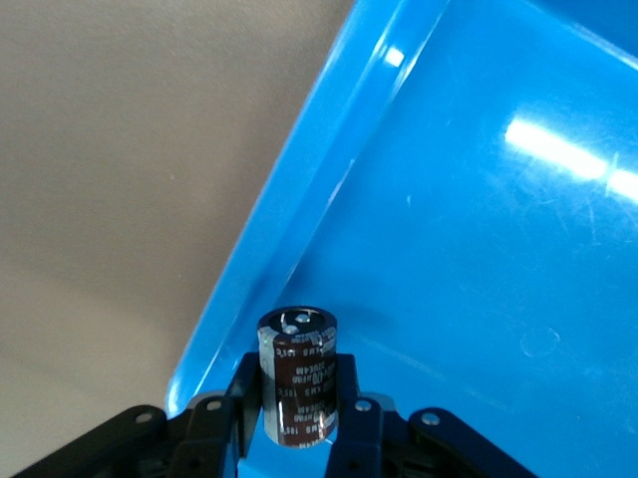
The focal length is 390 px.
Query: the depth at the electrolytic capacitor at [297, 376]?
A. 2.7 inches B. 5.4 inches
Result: B. 5.4 inches
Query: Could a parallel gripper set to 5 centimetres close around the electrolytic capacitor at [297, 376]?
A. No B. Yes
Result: B. Yes
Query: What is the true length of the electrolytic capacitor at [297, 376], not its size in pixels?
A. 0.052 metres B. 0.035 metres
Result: A. 0.052 metres
